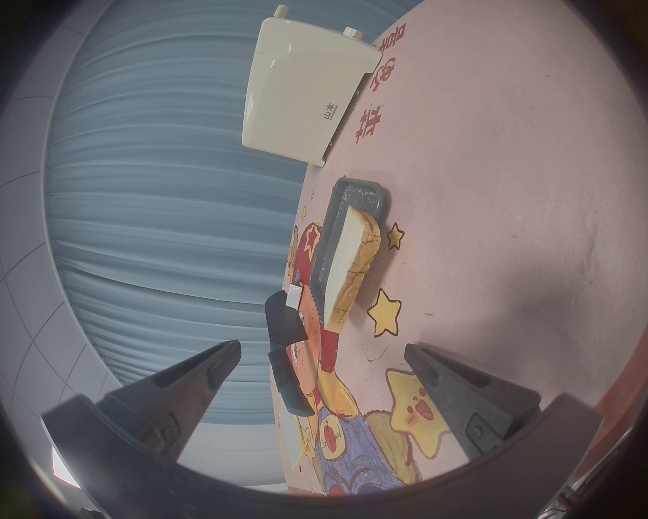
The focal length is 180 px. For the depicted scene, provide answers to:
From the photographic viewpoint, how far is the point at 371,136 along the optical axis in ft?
0.54

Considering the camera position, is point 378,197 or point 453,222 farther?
point 378,197

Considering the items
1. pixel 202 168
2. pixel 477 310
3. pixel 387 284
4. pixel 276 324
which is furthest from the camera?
pixel 202 168

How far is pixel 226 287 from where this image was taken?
105.7 cm

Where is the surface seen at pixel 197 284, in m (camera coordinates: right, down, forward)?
(-0.820, 0.165, 0.985)

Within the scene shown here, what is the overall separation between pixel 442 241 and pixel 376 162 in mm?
108

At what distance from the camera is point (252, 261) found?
1.05 m

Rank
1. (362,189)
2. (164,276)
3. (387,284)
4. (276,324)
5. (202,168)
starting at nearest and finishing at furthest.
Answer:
(387,284) < (362,189) < (276,324) < (202,168) < (164,276)

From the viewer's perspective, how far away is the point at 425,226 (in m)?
0.10

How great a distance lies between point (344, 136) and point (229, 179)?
816mm

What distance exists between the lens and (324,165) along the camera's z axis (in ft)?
1.01

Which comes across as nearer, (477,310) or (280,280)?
(477,310)

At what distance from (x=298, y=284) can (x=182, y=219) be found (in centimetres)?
90.8

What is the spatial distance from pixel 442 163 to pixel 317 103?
8.89 inches

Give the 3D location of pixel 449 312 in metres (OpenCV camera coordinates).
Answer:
(0.065, 0.028, 0.077)

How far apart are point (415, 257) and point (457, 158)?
0.07 metres

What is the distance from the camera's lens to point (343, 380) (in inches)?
6.26

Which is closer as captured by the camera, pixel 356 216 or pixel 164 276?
pixel 356 216

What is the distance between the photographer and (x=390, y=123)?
135 mm

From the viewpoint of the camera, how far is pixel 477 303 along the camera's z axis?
0.06 metres

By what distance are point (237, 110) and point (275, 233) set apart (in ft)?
2.36

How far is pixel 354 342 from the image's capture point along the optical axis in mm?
154

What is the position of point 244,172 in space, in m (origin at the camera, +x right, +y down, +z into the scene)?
(-0.421, -0.458, 0.819)
